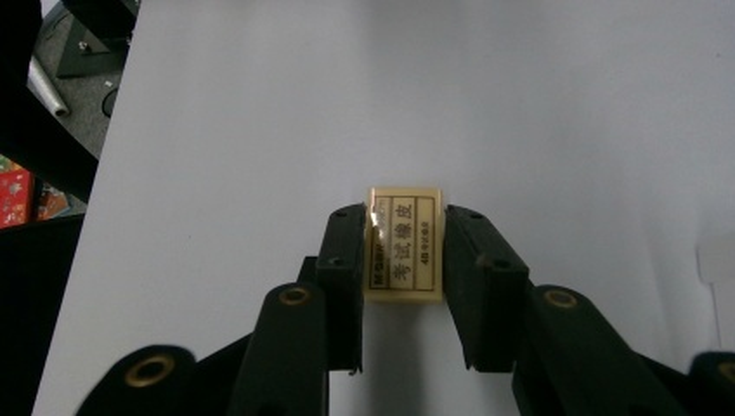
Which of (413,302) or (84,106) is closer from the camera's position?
(413,302)

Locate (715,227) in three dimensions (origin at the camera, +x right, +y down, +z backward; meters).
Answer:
(0.103, 0.006, -0.111)

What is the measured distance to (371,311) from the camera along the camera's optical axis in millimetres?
111

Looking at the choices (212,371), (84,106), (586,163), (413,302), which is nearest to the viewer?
(212,371)

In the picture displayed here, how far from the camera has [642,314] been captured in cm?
10.5

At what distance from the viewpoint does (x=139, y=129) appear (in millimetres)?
149

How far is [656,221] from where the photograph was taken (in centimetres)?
11.3

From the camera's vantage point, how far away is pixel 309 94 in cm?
14.4

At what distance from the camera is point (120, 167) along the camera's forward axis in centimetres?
14.3

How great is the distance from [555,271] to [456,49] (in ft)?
0.289

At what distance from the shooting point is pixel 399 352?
0.109m

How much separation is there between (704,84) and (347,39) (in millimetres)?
127

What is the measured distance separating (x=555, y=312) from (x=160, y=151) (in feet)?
0.467

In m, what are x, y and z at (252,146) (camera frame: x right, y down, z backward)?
(-0.042, -0.023, -0.139)

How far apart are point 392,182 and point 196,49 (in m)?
0.105

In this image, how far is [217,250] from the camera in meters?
0.127

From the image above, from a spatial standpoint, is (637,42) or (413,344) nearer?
(413,344)

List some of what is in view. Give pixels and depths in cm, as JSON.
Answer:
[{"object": "eraser", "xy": [403, 245], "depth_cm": 9.4}]
